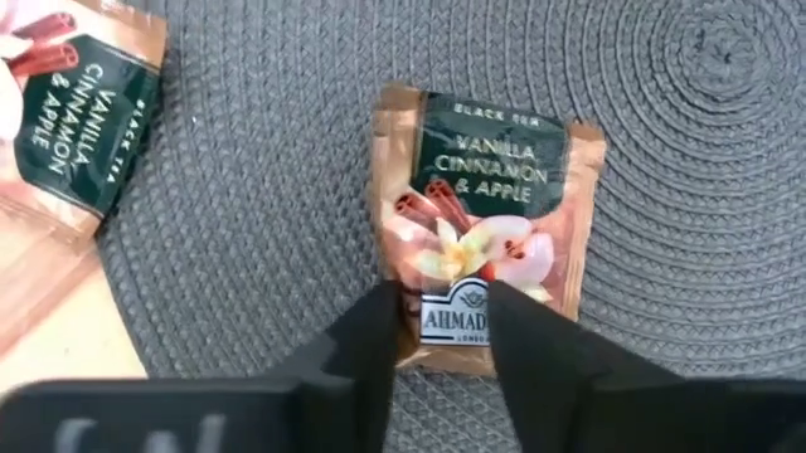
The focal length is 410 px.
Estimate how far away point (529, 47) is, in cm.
11.8
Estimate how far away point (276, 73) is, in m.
0.11
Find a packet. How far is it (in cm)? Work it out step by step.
Position in the image: (485, 169)
Endpoints: (449, 371), (494, 105)
Size in the image = sqrt((494 - 449)^2 + (371 - 105)^2) = 270 px
Real size: about 7.1 cm
Distance from the camera = focal length * real size / size in the image = 410 * 7.1 / 270 = 10.8 cm
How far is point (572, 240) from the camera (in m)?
0.11
